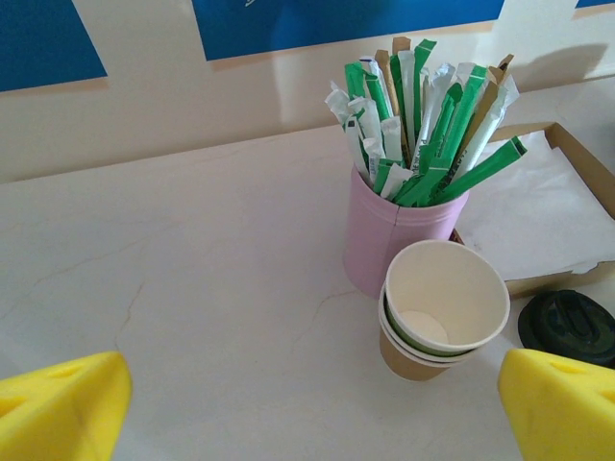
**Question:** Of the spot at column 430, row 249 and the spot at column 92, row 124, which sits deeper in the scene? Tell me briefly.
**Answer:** The spot at column 92, row 124, by depth.

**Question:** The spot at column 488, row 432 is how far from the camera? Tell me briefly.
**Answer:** 13.1 inches from the camera.

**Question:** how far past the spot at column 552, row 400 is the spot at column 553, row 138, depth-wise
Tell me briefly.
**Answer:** Roughly 17.1 inches.

